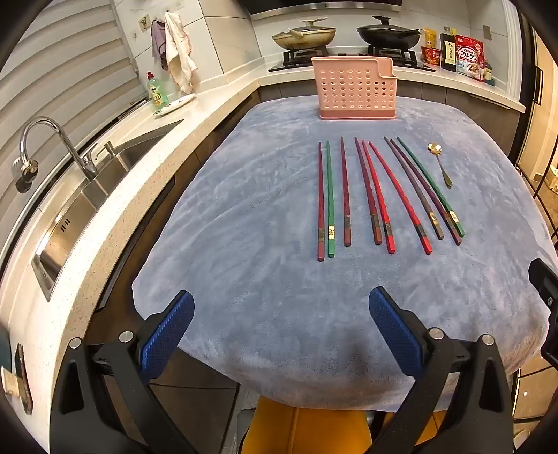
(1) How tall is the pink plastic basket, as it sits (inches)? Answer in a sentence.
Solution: Its top is 5.4in up.
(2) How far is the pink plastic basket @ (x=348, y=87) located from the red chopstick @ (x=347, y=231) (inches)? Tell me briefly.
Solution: ~13.2in
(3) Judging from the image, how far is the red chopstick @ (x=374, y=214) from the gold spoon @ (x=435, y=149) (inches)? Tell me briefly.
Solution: Just about 8.6in.
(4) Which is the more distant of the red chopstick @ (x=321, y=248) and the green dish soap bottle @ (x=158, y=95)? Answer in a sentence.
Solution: That would be the green dish soap bottle.
